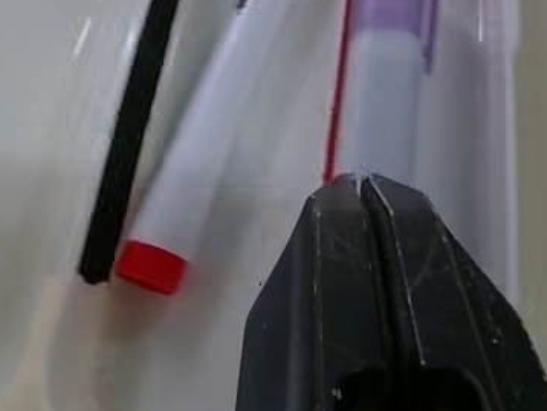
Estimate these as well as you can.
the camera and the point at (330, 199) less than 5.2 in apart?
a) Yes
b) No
a)
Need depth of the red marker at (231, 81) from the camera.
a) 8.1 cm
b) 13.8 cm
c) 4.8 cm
b)
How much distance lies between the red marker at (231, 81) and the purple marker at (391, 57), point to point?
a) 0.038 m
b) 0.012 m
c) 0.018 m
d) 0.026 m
a)
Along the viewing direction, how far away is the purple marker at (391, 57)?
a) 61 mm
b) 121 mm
b)
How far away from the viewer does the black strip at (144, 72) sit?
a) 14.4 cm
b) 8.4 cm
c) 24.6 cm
a)
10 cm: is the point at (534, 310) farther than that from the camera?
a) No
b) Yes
b)
